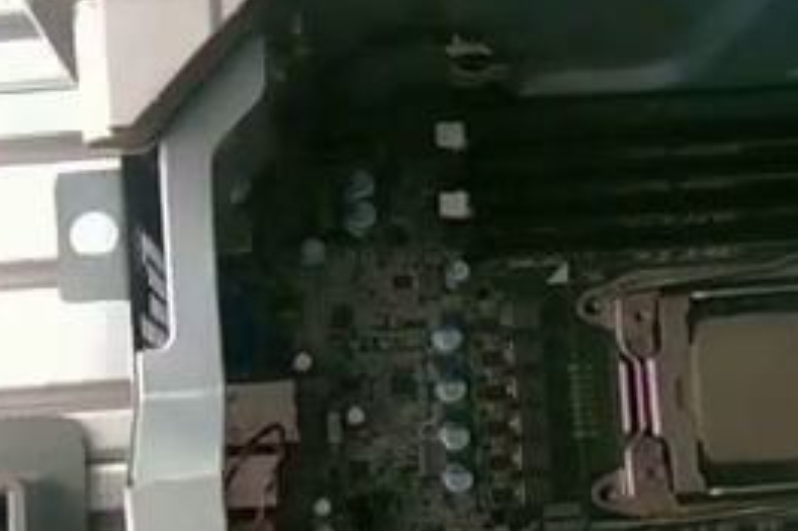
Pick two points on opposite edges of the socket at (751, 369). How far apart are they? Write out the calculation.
Actual span ≈ 7.4 cm
Opposite edges: (743, 263), (763, 511)
Span in the image = √((763 - 743)² + (511 - 263)²) = 249 px
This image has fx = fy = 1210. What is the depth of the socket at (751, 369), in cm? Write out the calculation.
Depth = focal length × actual span / span in the image = 1210 × 7.4 / 249 = 36.0 cm
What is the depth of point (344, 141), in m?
0.36
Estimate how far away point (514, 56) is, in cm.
33.1
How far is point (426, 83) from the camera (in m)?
0.34
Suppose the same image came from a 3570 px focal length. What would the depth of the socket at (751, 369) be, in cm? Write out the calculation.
Depth = focal length × actual span / span in the image = 3570 × 7.4 / 249 = 106.1 cm
